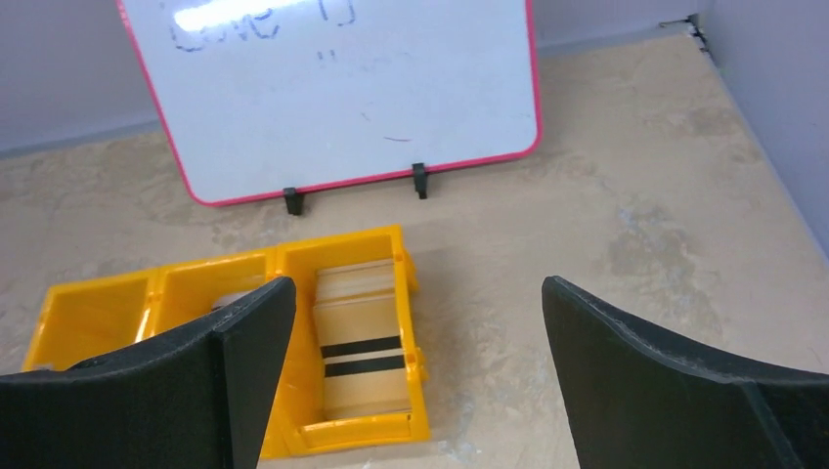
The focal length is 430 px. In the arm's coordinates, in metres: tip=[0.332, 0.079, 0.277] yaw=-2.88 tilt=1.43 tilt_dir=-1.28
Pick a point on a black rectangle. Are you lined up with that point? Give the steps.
Black rectangle: at (387, 342)
Spot straight below the gripper: (474, 407)
Error right in the image ≈ -0.079 m
Error up in the image ≈ 0.058 m
Image right, in the arm's axes = (cos(yaw), sin(yaw)) = (cos(-2.88), sin(-2.88)) = (-0.966, -0.259)
Image up, in the arm's axes = (-sin(yaw), cos(yaw)) = (0.259, -0.966)
Move = error right × image right + error up × image up = -0.079 × (-0.966, -0.259) + 0.058 × (0.259, -0.966) = (0.091, -0.036) m
Target = tip + move = (0.332, 0.079) + (0.091, -0.036) = (0.423, 0.043) m
Length of the move = √(0.091² + (-0.036)²) = 0.098 m
Lined up (within 0.02 m)? 0.098 ≥ 0.02, so no
